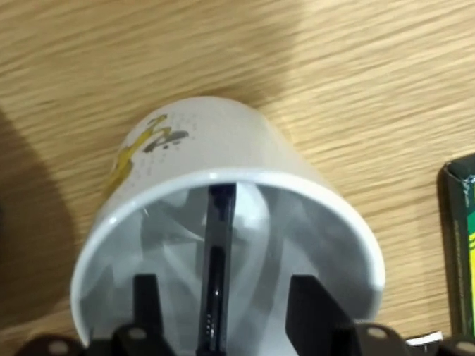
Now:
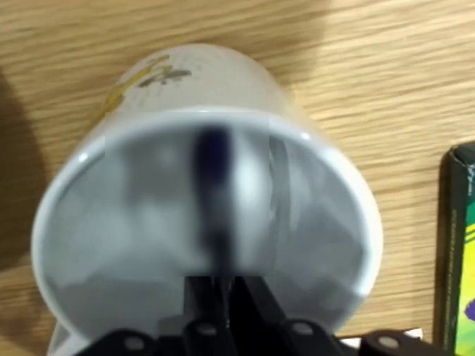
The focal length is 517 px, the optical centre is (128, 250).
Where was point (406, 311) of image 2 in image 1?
[424, 316]
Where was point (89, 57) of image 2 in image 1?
[105, 120]
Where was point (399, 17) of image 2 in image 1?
[381, 57]
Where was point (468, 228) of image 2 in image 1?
[470, 236]
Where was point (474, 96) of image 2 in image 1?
[460, 116]
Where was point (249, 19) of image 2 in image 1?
[246, 72]
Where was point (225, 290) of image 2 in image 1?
moved
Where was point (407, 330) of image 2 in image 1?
[427, 335]
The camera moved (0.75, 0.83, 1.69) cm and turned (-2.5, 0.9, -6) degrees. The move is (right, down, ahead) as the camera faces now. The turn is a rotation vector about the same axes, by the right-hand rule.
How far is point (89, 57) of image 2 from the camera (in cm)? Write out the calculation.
Match in image 1: (105, 120)
Lens distortion: small
Corrected for the turn = (105, 120) rotated by (2.5, -0.9, 6) degrees = (112, 94)
Parallax in y = 94 − 57 = 37 px
Pixels from centre = 94 − 250 = -156 px
Depth = (focal length × move down − pixels from centre × move ahead) / parallax = (517 × 0.83 − (-156) × 1.69) / 37 = (429.11 − (-263.64)) / 37 = 692.75 / 37 = 18.7 cm
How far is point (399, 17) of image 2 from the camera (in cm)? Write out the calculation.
Match in image 1: (381, 57)
Lens distortion: small
Corrected for the turn = (381, 57) rotated by (2.5, -0.9, 6) degrees = (395, 60)
Parallax in y = 60 − 17 = 43 px
Pixels from centre = 60 − 250 = -190 px
Depth = (focal length × move down − pixels from centre × move ahead) / parallax = (517 × 0.83 − (-190) × 1.69) / 43 = (429.11 − (-321.1)) / 43 = 750.21 / 43 = 17.4 cm
